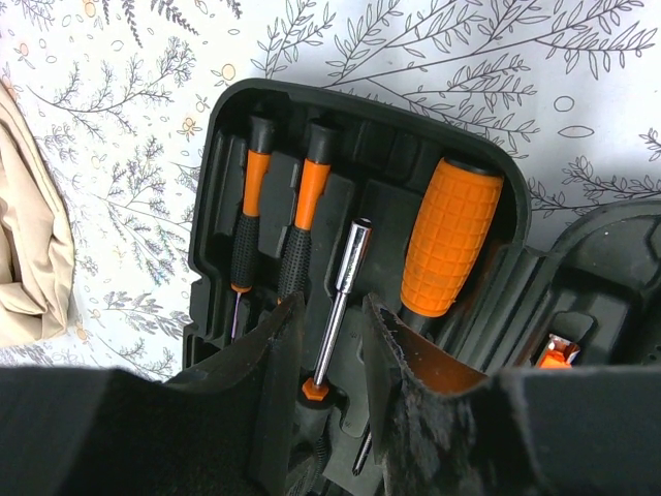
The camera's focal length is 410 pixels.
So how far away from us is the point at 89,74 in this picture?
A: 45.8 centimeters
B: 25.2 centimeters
B: 25.2 centimeters
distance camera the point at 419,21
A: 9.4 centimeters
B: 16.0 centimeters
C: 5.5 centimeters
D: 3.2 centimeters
B: 16.0 centimeters
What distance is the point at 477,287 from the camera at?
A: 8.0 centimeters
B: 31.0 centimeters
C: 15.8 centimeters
C: 15.8 centimeters
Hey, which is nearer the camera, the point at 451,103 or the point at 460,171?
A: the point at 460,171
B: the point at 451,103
A: the point at 460,171
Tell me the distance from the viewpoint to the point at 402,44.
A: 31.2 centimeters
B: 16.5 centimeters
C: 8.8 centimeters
B: 16.5 centimeters
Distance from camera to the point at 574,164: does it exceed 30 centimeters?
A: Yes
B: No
B: No
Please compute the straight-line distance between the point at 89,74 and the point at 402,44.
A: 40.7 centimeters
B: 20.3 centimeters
B: 20.3 centimeters
